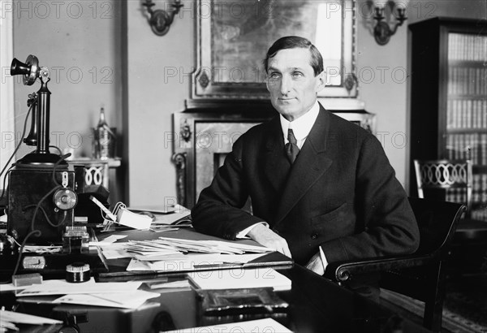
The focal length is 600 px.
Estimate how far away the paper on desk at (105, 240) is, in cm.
186.9
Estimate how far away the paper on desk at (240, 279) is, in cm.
140.3
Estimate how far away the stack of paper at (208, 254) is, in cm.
162.3
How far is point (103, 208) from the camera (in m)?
2.12
